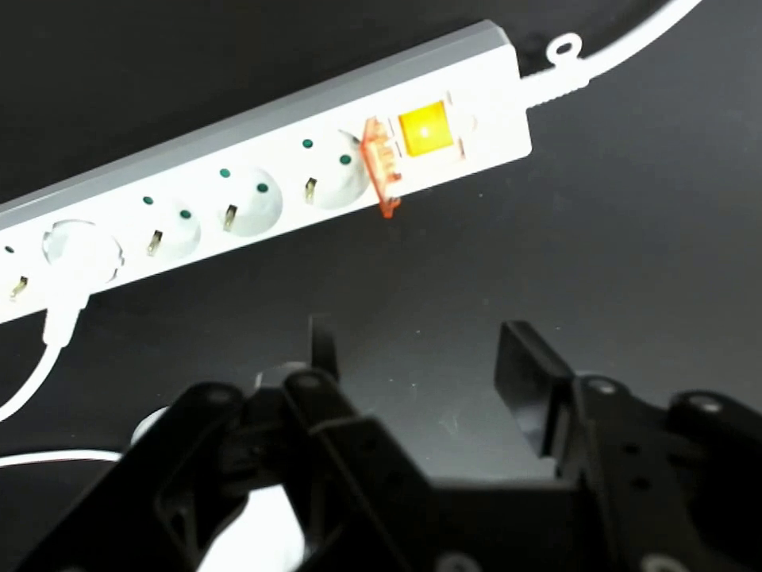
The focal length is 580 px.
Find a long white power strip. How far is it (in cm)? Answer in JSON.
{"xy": [412, 121], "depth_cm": 23.4}
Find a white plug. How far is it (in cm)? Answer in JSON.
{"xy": [80, 247], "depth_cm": 28.8}
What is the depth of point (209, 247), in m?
0.284
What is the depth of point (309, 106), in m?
0.250
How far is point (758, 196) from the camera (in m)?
0.303
